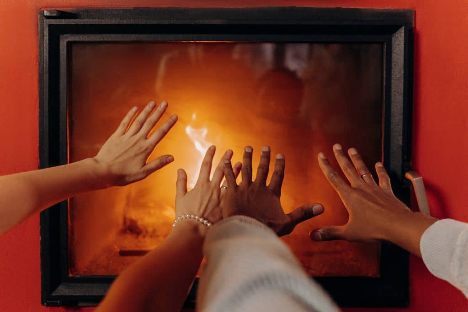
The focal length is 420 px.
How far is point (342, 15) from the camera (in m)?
0.778
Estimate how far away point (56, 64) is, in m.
0.798
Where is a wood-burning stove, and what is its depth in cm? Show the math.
Pixel: (269, 75)
Edge pixels: (42, 136), (410, 103)
Apparent size = √((410 − 42)² + (136 − 103)²) = 369 px
Actual size ≈ 71.3 cm
Depth = focal length × actual size / apparent size = 420 × 71.3 / 369 = 81.2 cm
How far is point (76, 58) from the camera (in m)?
0.811
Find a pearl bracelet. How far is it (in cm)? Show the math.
Pixel: (193, 217)
Edge pixels: (175, 218), (210, 222)
Apparent size = √((210 − 175)² + (222 − 218)²) = 35 px
Actual size ≈ 6.1 cm
Depth = focal length × actual size / apparent size = 420 × 6.1 / 35 = 73.2 cm
